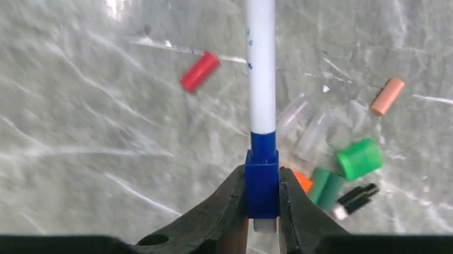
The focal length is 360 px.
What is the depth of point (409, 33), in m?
0.283
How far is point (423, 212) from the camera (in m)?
0.313
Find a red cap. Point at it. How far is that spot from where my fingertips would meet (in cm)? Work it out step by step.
Where the fingertips would meet: pixel (263, 175), depth ≈ 14.9 cm
Red cap: pixel (208, 63), depth ≈ 24.8 cm
Forward = object depth − fingertip depth = 24.8 − 14.9 = 9.9 cm
Right of the fingertips ≈ -4.2 cm
Down from the fingertips ≈ -6.6 cm
Distance = √(forward² + right² + down²) = √(9.9² + (-4.2)² + (-6.6)²) = 12.6 cm
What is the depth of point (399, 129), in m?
0.295
